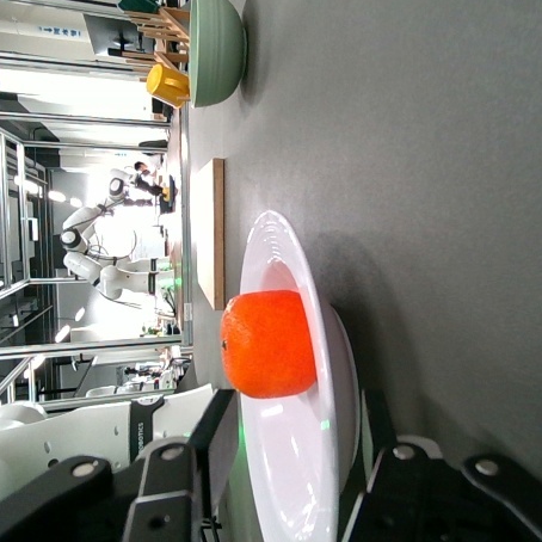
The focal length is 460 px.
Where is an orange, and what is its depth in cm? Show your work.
Position in the image: (269, 362)
Edges: (258, 293), (273, 397)
Apparent span = √((273 - 258)² + (397 - 293)²) = 105 px
Physical span ≈ 5.6 cm
Depth = focal length × physical span / apparent span = 460 × 5.6 / 105 = 24.5 cm
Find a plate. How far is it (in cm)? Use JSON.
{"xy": [300, 435], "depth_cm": 30.3}
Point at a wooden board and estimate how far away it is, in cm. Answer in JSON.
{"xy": [208, 186], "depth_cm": 77.7}
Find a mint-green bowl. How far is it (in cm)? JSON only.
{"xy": [217, 35], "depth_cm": 49.1}
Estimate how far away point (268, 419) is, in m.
0.344
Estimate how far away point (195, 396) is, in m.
0.815
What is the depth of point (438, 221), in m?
0.171
